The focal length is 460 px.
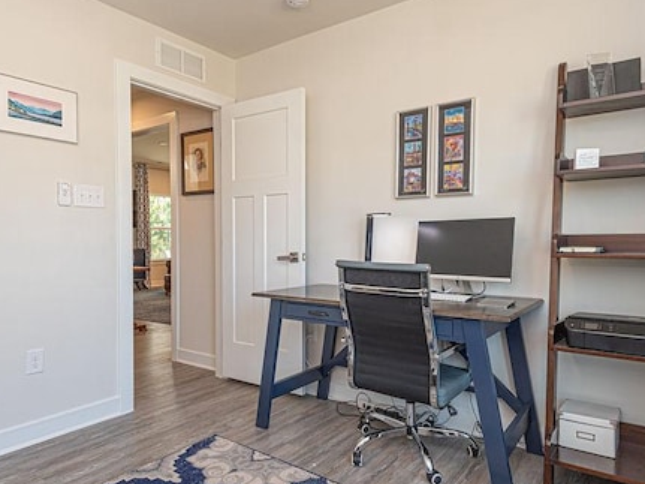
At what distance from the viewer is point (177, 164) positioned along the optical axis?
410 centimetres

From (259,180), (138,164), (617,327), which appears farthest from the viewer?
(138,164)

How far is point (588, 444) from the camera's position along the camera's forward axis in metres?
1.94

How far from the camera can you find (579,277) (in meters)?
2.24

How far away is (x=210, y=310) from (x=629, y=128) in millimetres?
3127

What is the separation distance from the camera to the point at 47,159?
2506mm

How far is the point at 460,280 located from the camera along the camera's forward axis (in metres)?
2.53

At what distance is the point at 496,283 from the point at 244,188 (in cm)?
188

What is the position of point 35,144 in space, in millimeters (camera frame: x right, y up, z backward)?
(-1531, 514, -2456)

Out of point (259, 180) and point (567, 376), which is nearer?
point (567, 376)

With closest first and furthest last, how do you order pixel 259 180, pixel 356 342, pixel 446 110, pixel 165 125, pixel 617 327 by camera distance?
pixel 617 327
pixel 356 342
pixel 446 110
pixel 259 180
pixel 165 125

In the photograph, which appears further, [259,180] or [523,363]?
[259,180]

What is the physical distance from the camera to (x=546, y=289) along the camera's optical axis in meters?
2.33

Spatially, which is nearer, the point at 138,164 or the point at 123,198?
the point at 123,198

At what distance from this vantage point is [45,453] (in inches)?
89.7

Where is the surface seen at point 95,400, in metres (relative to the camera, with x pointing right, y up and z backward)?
(-1.36, -0.95, -2.69)

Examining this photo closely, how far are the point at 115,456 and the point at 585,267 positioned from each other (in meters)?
2.48

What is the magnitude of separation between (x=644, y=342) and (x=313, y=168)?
2170mm

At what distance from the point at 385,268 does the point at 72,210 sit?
6.07 ft

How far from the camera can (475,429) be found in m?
2.52

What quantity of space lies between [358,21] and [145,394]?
2893 millimetres

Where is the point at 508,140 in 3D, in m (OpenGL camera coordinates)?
(0.98, 0.53, -2.46)

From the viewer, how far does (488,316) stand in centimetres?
184
